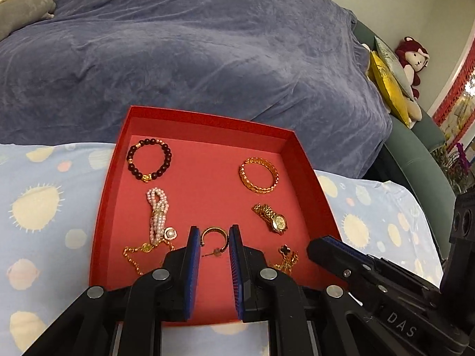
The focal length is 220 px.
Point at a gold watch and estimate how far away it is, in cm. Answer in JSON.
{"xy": [270, 218], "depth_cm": 24.6}
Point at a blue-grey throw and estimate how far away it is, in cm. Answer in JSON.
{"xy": [180, 50], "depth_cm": 55.8}
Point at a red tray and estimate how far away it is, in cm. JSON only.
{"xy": [204, 116], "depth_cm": 27.7}
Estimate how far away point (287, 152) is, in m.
0.320
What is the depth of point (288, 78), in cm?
67.9
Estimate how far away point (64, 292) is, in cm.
13.8
